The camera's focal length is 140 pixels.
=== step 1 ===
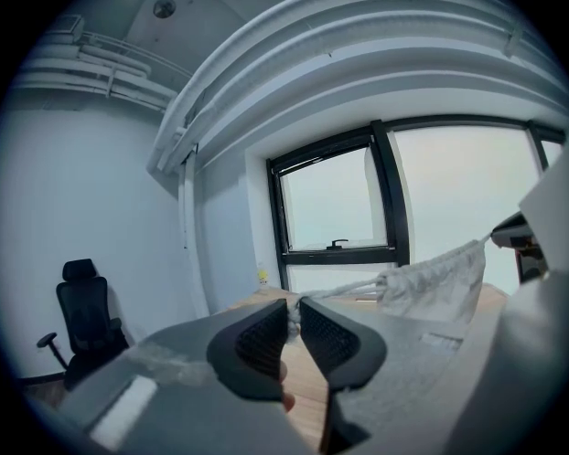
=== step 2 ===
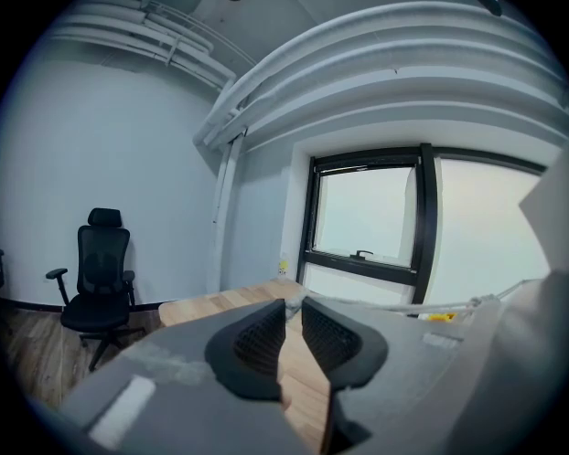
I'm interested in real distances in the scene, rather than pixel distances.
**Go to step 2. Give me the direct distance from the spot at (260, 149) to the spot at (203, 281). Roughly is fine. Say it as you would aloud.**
Sixty-seven inches.

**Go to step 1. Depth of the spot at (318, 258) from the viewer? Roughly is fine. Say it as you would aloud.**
Forty inches.

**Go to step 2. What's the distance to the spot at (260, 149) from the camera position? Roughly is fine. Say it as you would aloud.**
Fifty-two inches.

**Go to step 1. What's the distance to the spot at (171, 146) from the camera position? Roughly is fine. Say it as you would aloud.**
Forty-one inches.

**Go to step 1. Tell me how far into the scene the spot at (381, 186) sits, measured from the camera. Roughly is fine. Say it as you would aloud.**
Twenty-nine inches.

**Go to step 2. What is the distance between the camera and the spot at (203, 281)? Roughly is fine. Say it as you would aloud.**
Sixty-one inches.

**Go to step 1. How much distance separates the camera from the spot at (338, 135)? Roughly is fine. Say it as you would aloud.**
Thirty-four inches.

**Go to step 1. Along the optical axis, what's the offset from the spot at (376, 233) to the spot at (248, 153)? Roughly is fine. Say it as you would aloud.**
Six inches.

